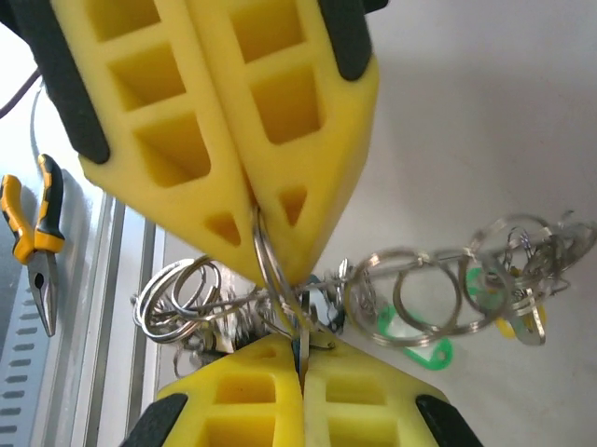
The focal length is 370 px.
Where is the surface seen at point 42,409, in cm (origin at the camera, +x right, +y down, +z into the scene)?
(-17.6, 12.9, 25.1)

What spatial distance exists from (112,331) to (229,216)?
24.9cm

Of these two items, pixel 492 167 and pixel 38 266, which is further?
pixel 38 266

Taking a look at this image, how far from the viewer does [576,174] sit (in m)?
0.24

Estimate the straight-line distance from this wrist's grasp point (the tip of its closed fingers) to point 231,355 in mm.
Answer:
22

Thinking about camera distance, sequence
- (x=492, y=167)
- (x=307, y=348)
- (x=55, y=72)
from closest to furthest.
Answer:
(x=55, y=72)
(x=307, y=348)
(x=492, y=167)

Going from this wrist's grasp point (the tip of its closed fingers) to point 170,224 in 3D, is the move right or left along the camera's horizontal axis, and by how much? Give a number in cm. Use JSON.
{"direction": "left", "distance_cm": 2.2}

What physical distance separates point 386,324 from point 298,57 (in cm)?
19.2

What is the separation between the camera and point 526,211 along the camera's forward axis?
0.24 metres

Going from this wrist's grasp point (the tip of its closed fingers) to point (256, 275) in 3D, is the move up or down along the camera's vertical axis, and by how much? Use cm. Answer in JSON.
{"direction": "up", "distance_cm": 2.5}

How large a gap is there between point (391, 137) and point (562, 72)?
0.438ft

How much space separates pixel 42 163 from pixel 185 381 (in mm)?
323

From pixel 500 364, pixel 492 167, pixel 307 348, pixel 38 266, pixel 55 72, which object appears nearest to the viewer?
pixel 55 72

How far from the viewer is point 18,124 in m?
0.36

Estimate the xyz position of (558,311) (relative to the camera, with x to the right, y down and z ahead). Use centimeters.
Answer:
(15.3, 5.2, 21.2)

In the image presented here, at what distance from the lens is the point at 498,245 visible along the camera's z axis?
0.763 ft

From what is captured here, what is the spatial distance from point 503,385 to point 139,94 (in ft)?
0.76

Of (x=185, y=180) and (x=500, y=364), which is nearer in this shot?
(x=185, y=180)

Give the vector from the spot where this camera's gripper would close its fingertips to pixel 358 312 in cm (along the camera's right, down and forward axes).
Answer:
(3.6, 2.0, 12.6)

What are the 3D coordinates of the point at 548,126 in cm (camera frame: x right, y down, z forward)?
(17.7, -6.9, 25.5)

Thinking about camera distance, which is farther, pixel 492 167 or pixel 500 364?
pixel 492 167

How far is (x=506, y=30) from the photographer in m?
0.29

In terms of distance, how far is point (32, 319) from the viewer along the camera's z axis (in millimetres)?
278

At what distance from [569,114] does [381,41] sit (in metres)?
0.15

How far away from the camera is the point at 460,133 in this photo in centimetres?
26.6

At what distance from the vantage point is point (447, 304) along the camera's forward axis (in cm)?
22.5

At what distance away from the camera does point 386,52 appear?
30.7 centimetres
